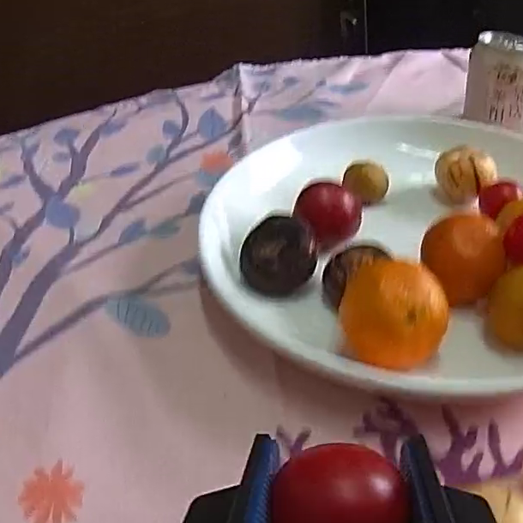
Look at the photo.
Query: Does the red tomato at (337,498) need to move down or up in the image so that it reaches the dark fruit at (275,255)?
Result: up
Query: Is the dark fruit at (275,255) narrower than a width of 2.2 centimeters? Return a boolean.
Result: false
Query: Camera directions only: what left/right, up/down and forward/back move takes the red tomato at (337,498) to the white plate at (266,181)? (in cm)
Result: left by 4.6 centimeters; up by 12.4 centimeters; forward by 22.8 centimeters
Query: Does the dark fruit at (275,255) have to move farther from or closer to the camera to get to the red tomato at (337,498)?
Result: closer
